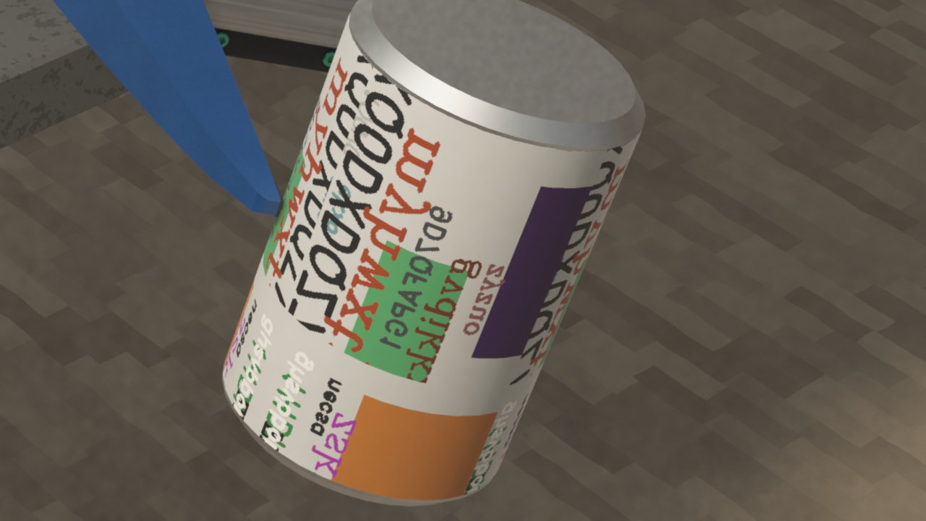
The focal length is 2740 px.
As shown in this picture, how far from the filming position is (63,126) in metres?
2.377

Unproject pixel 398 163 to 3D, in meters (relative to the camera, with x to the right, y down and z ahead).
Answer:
(-0.015, -0.022, 0.622)

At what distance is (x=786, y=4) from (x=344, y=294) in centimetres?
194.8

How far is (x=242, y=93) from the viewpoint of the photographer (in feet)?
7.937

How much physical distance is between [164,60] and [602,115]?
124mm

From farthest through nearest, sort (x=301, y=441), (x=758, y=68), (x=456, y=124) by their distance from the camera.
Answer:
(x=758, y=68)
(x=301, y=441)
(x=456, y=124)

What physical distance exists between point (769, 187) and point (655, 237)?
123 millimetres

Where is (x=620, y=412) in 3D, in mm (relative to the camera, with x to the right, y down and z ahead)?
(119, 115, 2073)

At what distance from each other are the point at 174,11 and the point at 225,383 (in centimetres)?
10.3

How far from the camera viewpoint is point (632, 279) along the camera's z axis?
2.206 metres

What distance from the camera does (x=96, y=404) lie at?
2077 millimetres

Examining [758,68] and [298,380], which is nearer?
[298,380]

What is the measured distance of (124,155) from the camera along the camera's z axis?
2.342 metres

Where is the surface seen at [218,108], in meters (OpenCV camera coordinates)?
(-0.061, -0.038, 0.680)

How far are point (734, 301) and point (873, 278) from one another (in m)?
0.119

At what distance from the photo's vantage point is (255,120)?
2386 millimetres

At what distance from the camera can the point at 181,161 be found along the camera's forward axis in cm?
233.5

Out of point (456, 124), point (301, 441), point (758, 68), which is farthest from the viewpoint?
point (758, 68)

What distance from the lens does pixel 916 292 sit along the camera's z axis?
7.197ft

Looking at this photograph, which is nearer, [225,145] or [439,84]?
[439,84]

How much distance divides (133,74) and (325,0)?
8.6 centimetres

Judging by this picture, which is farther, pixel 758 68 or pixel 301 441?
pixel 758 68

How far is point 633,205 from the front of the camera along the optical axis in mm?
2287
